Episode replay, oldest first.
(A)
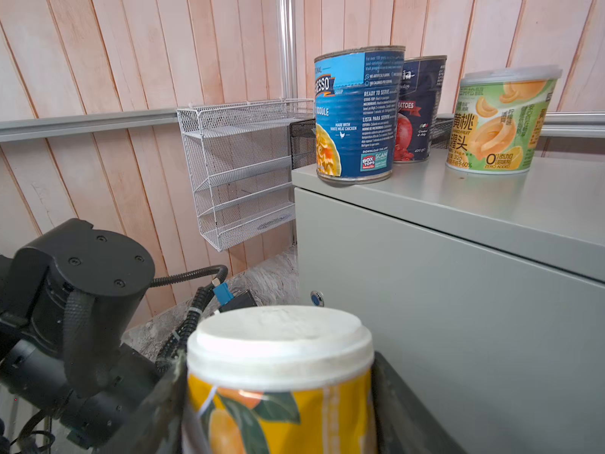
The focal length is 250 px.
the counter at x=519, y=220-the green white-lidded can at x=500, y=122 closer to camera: counter
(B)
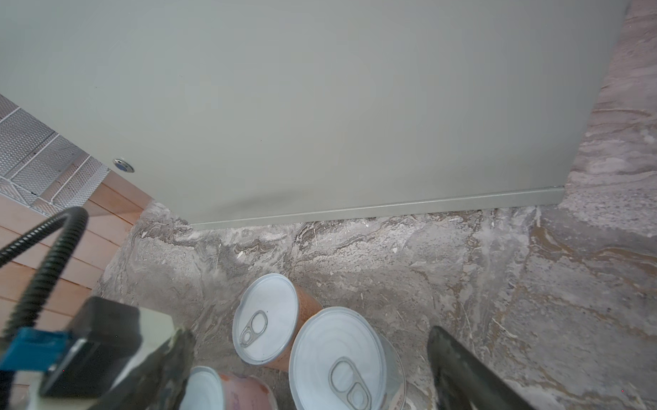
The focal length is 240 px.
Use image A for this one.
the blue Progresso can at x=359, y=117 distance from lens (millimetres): 237
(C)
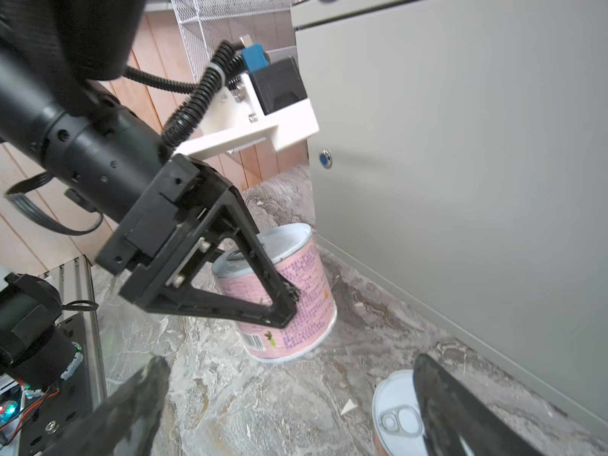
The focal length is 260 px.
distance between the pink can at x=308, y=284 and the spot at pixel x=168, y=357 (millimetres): 304
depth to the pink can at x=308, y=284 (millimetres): 162
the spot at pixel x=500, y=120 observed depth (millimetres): 205
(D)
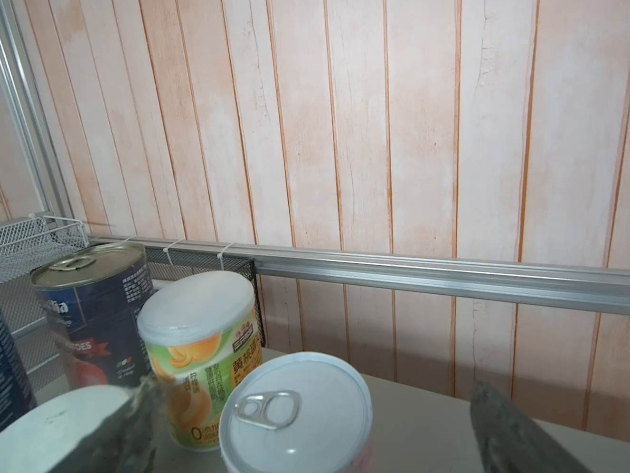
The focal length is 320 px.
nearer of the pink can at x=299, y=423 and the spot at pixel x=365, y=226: pink can at x=299, y=423
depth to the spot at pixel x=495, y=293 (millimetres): 333
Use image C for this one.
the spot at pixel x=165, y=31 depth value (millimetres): 539
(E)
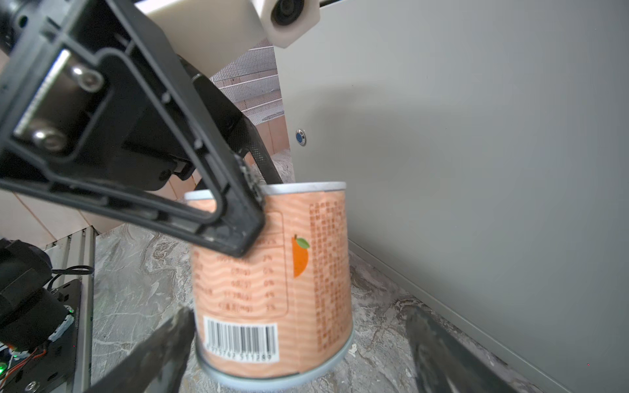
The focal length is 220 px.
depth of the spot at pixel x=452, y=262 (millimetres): 237
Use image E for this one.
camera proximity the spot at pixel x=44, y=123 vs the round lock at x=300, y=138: spot at pixel x=44, y=123
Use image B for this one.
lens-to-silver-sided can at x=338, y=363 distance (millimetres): 172
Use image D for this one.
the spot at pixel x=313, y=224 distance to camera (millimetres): 442
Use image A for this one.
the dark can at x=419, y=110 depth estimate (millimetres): 303
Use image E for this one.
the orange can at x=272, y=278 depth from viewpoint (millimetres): 72
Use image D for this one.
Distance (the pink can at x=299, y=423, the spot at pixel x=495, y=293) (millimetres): 264
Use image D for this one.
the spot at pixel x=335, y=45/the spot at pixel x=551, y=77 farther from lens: spot at pixel x=335, y=45
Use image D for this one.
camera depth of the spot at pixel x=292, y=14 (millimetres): 367
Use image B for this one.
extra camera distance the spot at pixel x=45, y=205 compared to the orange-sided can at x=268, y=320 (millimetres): 266
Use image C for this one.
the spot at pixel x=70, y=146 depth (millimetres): 121
